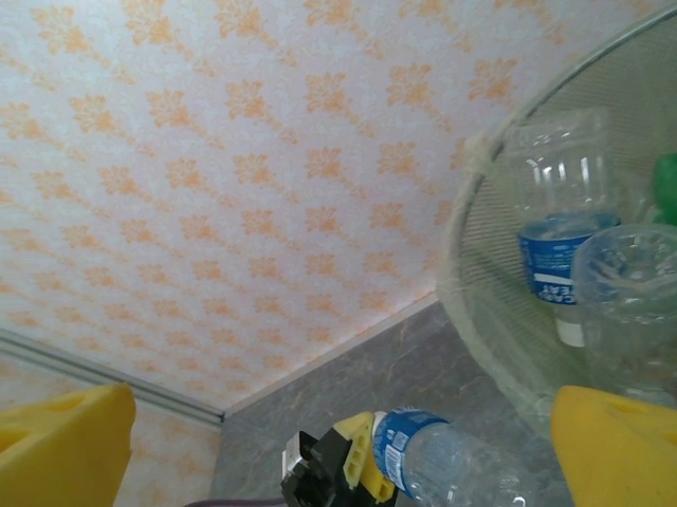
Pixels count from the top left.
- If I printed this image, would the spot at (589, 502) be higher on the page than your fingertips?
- No.
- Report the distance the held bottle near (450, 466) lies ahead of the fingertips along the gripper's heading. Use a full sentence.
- Projected onto the approach axis, the distance from the fingertips to the held bottle near (450, 466) comes to 12 cm.
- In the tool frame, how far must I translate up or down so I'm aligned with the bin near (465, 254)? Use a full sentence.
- The up/down move of the end effector in its own frame that lines it up with the bin near (465, 254) is 5 cm down.
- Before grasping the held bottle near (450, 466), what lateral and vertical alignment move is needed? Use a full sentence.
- The horizontal and vertical correction to target the held bottle near (450, 466) is 7 cm right and 19 cm down.
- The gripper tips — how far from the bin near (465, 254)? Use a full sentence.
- The gap between the jaw tips and the bin near (465, 254) is about 19 cm.
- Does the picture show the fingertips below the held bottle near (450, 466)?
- No.
